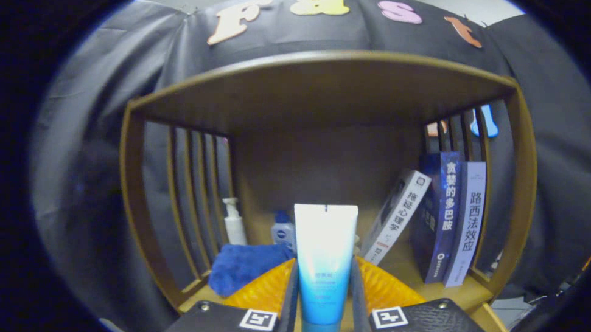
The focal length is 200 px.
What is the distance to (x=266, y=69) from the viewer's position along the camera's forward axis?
7.95 inches

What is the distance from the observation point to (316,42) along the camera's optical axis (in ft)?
1.721

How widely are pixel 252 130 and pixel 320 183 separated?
234 millimetres

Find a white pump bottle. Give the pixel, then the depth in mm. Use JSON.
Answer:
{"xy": [234, 222], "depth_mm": 444}

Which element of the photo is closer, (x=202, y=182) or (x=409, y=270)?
(x=409, y=270)

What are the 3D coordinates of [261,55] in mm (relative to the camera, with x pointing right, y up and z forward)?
(-124, 411, 547)

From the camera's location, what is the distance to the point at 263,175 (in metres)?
0.526

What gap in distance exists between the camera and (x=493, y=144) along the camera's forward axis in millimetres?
447

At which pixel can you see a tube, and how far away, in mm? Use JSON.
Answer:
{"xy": [325, 266], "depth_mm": 108}

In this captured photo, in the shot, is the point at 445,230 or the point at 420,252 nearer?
the point at 445,230

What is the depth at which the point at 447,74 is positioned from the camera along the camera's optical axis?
0.572ft

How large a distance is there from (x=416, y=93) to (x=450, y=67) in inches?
4.16

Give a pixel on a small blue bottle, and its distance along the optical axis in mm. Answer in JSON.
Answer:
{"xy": [283, 230], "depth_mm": 452}

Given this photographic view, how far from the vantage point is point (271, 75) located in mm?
216

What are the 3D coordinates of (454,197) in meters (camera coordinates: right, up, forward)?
(0.239, -0.050, 0.228)

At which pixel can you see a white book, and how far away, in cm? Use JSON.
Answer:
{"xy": [397, 215], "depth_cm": 30.4}

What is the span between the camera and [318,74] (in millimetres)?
222

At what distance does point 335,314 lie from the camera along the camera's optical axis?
99mm

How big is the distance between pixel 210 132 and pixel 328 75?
12.62 inches

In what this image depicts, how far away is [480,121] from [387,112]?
0.197 m

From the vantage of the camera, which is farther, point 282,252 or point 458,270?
point 282,252
